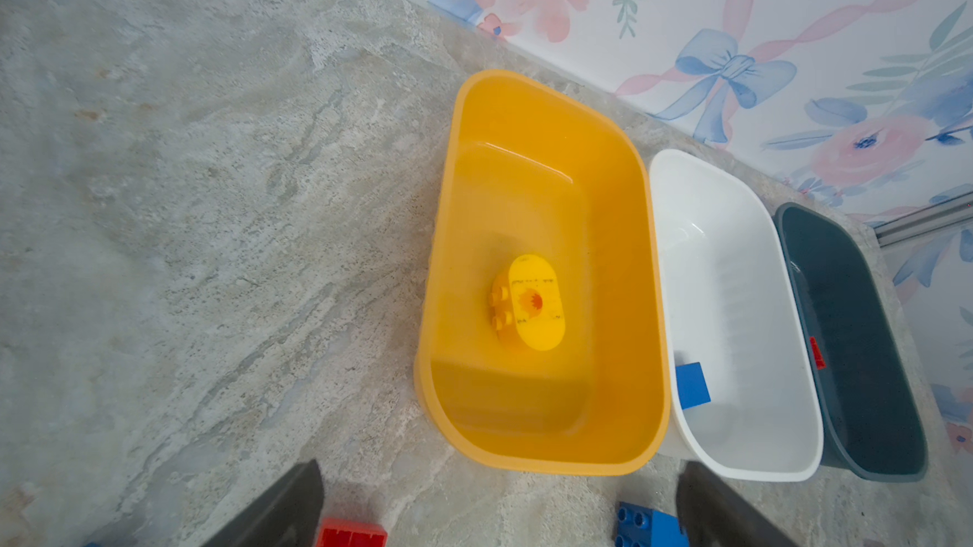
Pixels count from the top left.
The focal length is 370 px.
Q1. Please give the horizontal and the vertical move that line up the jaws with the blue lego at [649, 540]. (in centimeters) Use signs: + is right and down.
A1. [+9.9, +16.5]

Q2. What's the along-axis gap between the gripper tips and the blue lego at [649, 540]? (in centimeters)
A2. 7.8

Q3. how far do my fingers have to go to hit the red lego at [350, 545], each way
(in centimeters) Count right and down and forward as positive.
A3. [-7.2, +10.8, +4.6]

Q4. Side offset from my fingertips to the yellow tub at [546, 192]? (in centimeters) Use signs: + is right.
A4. +4.6

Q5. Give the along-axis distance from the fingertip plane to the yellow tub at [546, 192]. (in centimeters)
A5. 26.2

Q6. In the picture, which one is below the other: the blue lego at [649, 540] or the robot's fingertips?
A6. the blue lego at [649, 540]

